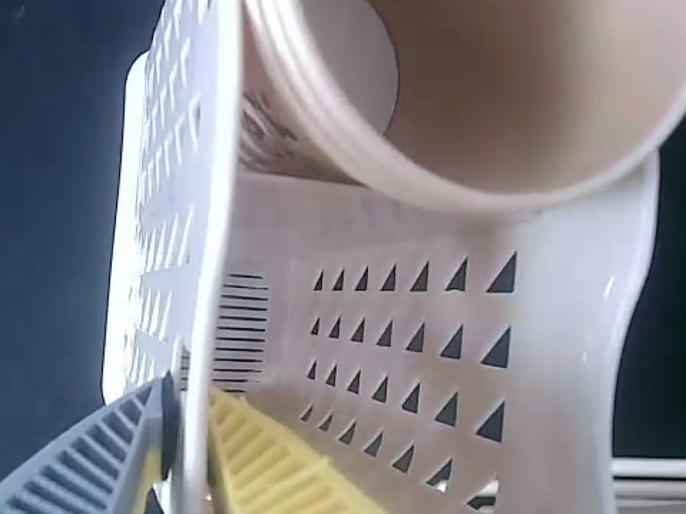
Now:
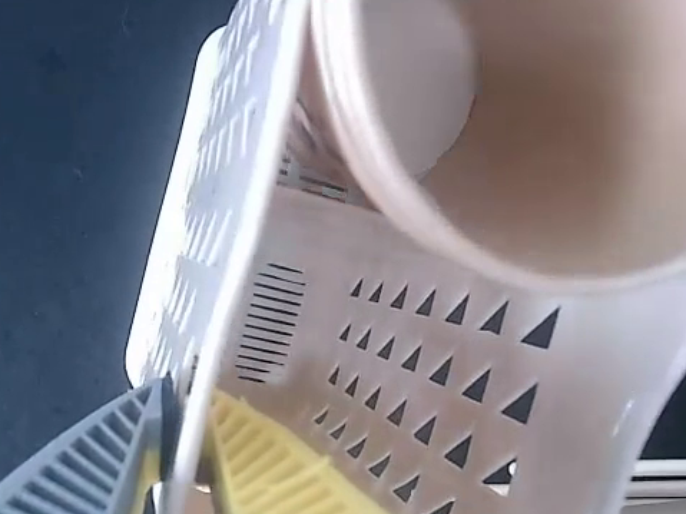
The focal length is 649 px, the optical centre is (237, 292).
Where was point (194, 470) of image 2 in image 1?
[198, 466]
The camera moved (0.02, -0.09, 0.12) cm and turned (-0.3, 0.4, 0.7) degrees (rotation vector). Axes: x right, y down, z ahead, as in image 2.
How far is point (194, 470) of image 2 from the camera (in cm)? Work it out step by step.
Match in image 1: (198, 466)
Lens distortion: small
Corrected for the turn = (198, 466) rotated by (0.3, -0.4, -0.7) degrees = (196, 463)
Parallax in y = 463 − 470 = -7 px, too small to triangulate
Depth by eye ≈ 11.5 cm
